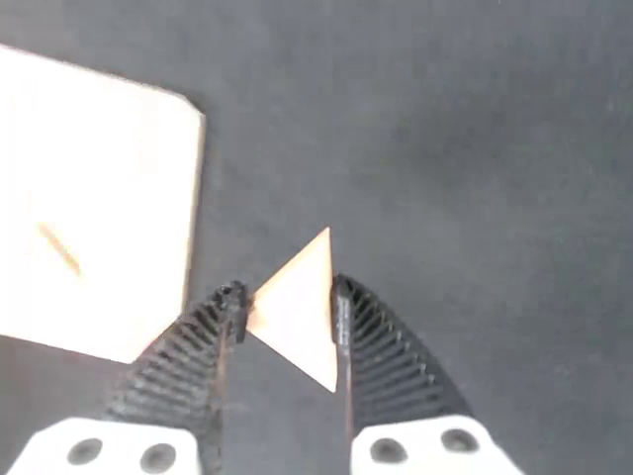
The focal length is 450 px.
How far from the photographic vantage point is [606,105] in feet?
0.570

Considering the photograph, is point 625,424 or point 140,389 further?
point 625,424

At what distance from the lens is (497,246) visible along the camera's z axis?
197 millimetres

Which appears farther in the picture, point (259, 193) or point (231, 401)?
point (231, 401)

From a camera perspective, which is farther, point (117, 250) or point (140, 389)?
point (117, 250)

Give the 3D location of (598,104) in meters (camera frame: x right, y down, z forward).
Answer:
(0.111, -0.049, 0.174)

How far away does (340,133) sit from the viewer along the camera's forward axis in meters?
0.181

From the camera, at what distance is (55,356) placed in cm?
22.6

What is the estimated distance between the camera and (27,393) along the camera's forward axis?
23.5 cm

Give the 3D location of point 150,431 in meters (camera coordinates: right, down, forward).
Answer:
(-0.026, 0.033, 0.075)

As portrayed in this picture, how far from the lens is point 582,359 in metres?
0.217

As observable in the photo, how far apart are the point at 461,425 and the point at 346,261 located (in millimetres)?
127

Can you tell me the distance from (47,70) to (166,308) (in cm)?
11.0

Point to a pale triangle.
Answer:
(302,327)

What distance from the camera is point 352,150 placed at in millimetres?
184

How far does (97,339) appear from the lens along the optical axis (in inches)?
8.62

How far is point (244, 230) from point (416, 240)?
0.076 meters

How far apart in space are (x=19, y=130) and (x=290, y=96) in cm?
11.2
